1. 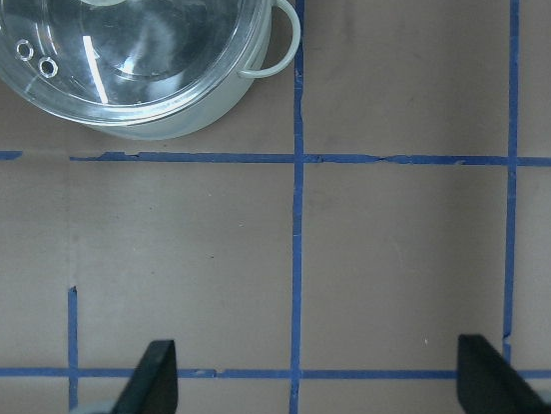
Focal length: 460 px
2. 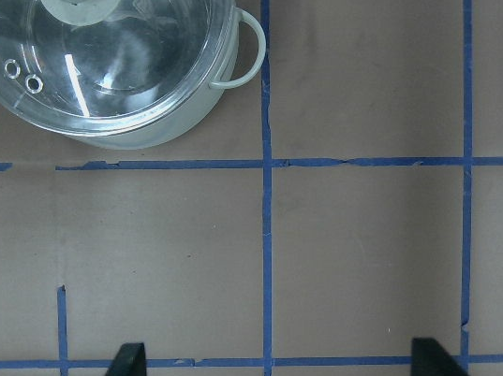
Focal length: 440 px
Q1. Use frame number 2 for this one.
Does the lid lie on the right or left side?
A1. left

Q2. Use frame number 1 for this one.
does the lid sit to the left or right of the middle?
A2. left

